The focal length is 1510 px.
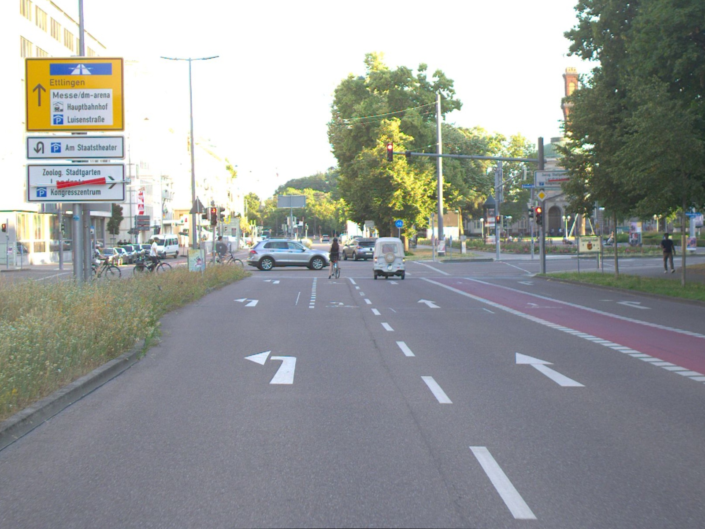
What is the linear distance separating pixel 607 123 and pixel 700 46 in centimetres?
1020

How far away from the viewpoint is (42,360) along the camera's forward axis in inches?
543

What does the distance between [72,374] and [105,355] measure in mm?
2690

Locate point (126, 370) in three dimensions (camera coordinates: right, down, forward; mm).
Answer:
(-2511, 1174, 16788)

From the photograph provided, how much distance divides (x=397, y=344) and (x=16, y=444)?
36.2 ft

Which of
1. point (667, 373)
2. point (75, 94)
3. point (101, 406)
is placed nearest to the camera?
point (101, 406)

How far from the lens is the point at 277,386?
50.7 feet

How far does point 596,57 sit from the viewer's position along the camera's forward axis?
6275 cm

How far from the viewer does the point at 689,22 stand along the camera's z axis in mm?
45461

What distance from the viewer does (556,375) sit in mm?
17096

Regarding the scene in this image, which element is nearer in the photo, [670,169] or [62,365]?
[62,365]

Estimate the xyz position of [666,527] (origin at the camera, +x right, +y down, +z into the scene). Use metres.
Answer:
(1.67, 1.39, 8.03)

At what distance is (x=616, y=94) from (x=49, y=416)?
153 feet

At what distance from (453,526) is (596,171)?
1938 inches

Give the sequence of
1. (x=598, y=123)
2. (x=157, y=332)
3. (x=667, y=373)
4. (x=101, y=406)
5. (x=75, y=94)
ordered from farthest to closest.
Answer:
(x=598, y=123) > (x=75, y=94) > (x=157, y=332) > (x=667, y=373) > (x=101, y=406)

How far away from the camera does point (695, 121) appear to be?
44969mm

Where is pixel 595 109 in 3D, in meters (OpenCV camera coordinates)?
(9.10, -5.76, 56.46)

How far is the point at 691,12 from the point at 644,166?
10.8 metres

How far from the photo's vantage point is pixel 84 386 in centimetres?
1398

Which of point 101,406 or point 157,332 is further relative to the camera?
point 157,332

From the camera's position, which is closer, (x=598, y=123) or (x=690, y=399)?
(x=690, y=399)

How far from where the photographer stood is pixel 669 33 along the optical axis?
4871 centimetres

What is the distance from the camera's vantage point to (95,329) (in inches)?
653
